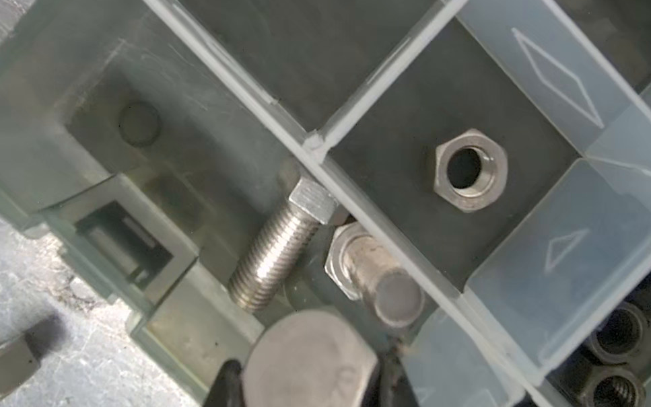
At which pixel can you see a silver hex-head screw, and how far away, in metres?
[305,389], 0.083 metres

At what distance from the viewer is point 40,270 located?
17.0 cm

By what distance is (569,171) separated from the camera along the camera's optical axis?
164 mm

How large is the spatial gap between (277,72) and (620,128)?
0.103m

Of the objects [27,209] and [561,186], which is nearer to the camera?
[27,209]

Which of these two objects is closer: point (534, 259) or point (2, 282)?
point (534, 259)

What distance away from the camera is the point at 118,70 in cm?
15.3

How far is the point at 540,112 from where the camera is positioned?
0.160 meters

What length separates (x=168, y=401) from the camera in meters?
0.182

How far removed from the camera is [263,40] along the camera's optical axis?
0.502ft

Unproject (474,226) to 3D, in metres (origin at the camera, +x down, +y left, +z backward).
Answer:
(0.006, -0.053, -0.169)

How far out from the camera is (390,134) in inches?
6.35

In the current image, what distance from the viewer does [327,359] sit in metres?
0.084

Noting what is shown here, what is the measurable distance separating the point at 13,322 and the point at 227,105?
0.111 meters

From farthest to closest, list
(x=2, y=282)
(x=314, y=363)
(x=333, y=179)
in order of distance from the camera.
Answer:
(x=2, y=282), (x=333, y=179), (x=314, y=363)

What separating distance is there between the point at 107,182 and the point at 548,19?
14.0cm

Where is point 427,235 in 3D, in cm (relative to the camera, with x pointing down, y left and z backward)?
(0.9, -3.6, -16.9)

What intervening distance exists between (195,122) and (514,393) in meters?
0.120

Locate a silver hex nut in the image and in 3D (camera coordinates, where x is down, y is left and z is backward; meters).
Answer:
[470, 169], at (-0.012, -0.050, -0.163)
